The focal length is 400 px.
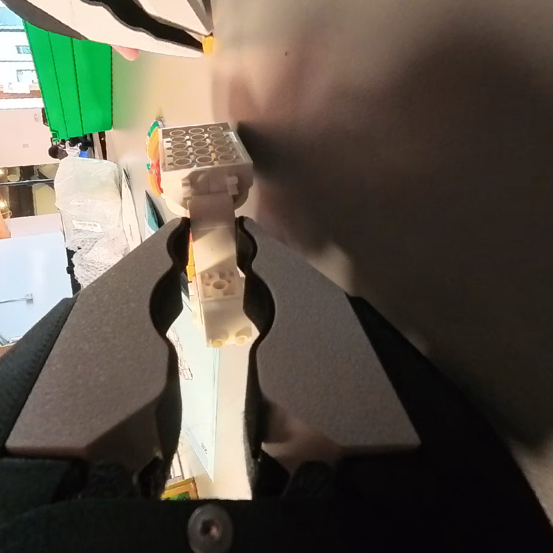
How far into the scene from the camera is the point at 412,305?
0.325 ft

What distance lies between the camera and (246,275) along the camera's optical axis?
0.436 ft

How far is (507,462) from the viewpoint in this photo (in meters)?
0.070

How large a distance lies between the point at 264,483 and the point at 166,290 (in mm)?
104

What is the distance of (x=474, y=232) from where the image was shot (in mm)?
82

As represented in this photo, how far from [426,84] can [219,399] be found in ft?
0.777

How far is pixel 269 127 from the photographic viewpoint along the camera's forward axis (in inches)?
5.71

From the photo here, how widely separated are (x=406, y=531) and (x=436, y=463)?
0.015 meters

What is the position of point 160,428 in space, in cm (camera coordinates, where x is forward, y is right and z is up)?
(7.0, -2.2, -2.7)

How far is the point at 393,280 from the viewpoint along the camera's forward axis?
103 millimetres

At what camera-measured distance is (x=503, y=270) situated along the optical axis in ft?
0.257

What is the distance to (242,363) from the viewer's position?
21.8 centimetres

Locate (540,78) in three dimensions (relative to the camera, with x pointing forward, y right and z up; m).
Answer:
(0.067, 0.039, 0.031)

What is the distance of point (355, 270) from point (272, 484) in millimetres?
90
